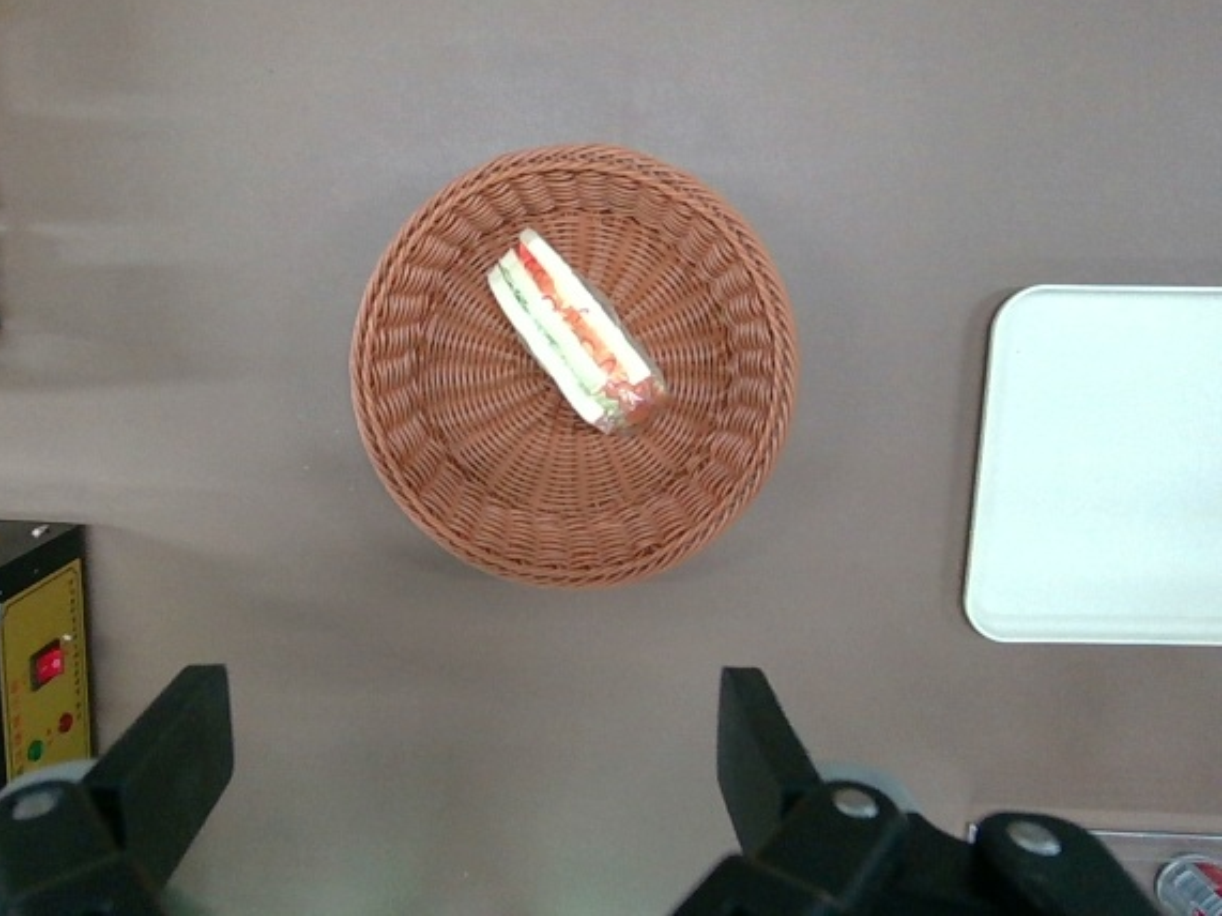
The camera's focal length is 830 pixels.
Judging by the image, how wide do you think the basket is? Tell me briefly. -> The basket is roughly 29.2 centimetres across.
